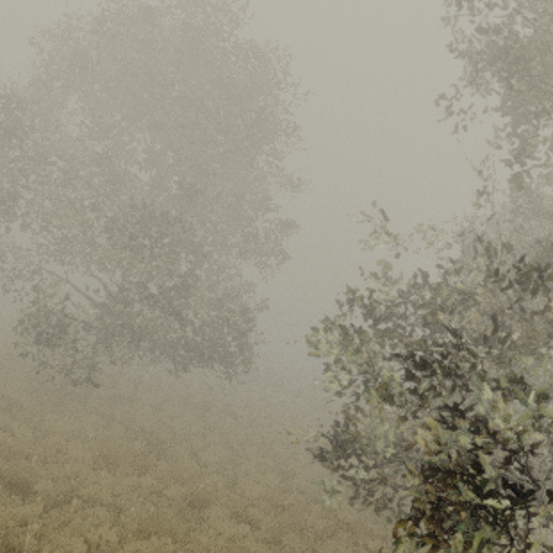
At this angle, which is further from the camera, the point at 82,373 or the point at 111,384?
the point at 111,384

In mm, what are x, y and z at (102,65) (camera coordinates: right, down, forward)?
(-5939, -7469, 22416)

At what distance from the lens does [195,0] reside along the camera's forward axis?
2079cm

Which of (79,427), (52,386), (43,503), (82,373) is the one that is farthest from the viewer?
(52,386)

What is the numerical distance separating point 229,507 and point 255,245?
52.4 feet

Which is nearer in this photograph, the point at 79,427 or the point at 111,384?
the point at 79,427

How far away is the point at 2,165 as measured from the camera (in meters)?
21.3

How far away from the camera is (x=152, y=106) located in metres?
23.4

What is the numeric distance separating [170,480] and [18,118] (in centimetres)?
1568

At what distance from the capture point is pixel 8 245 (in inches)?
989

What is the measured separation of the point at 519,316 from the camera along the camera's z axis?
1039 centimetres

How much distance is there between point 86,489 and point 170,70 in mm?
16489

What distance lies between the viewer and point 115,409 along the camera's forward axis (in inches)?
838

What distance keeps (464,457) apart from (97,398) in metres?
18.8

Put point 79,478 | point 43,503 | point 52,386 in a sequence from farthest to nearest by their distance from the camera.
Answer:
1. point 52,386
2. point 79,478
3. point 43,503

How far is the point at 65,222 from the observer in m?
22.1

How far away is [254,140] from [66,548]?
18818mm

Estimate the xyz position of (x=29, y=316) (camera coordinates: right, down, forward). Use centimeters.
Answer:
(-834, 151, 2170)

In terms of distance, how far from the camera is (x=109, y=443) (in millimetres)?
16371

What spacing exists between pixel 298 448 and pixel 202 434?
5.01m

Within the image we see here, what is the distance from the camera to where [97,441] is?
16.9 metres

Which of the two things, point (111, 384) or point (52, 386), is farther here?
point (111, 384)
